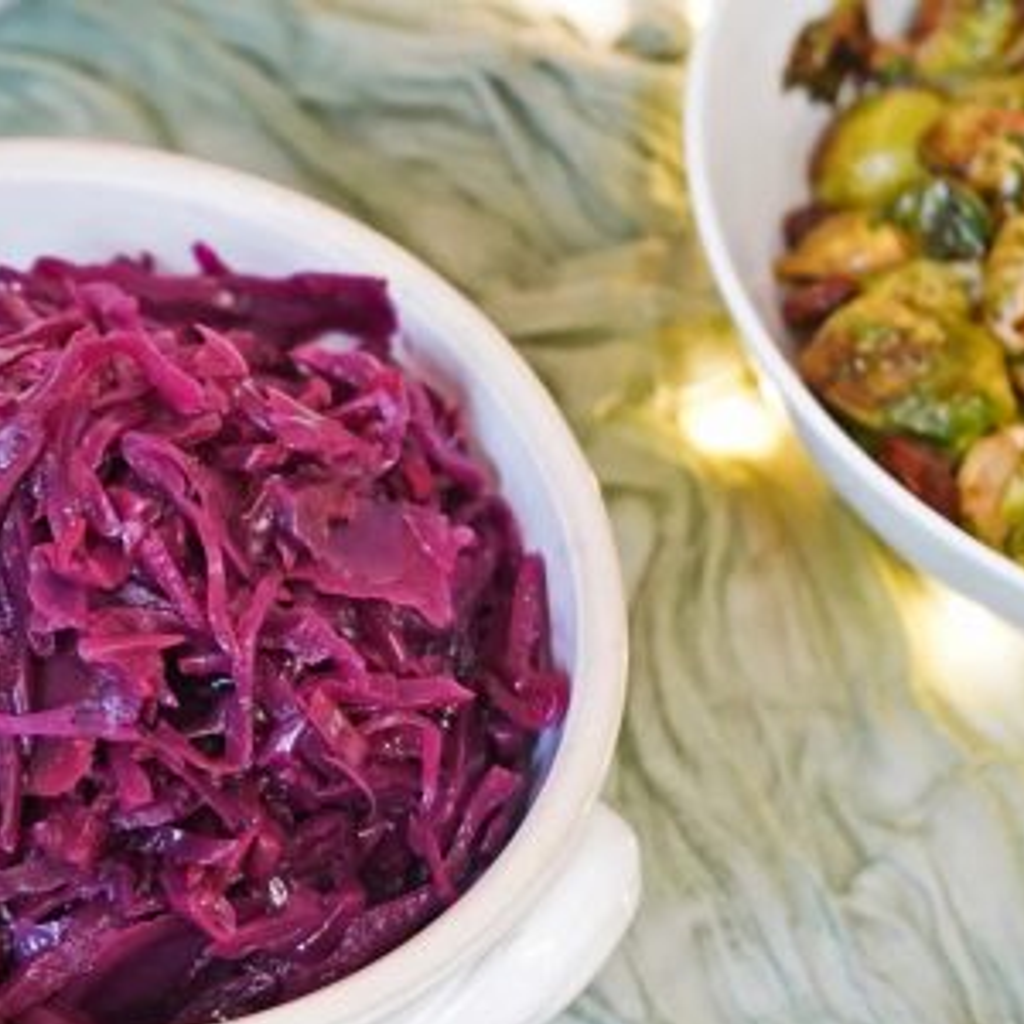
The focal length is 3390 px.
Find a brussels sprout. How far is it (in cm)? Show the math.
Pixel: (913, 360)
Endpoints: (824, 325), (1015, 407)
Apparent span = sqrt((1015 - 824)**2 + (407 - 325)**2) = 208 px
Real span ~ 3.6 cm
Distance = focal length * real span / apparent span = 3390 * 3.6 / 208 = 58.7 cm
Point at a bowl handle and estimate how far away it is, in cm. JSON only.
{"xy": [513, 971], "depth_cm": 50.3}
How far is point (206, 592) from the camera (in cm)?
48.6
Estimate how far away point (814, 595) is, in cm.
60.0
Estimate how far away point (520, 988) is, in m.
0.50
